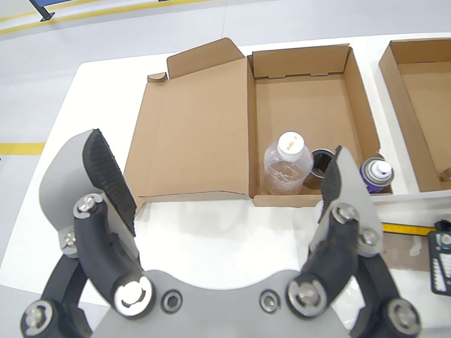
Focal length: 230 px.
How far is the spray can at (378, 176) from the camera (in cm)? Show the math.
Real size: about 4.7 cm
Opposite edges: (370, 158), (384, 188)
Apparent size = sqrt((384 - 370)^2 + (188 - 158)^2) = 33 px
Depth = focal length * real size / apparent size = 230 * 4.7 / 33 = 32.8 cm
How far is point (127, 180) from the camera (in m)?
0.471
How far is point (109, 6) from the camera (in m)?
2.328
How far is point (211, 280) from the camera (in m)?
0.381
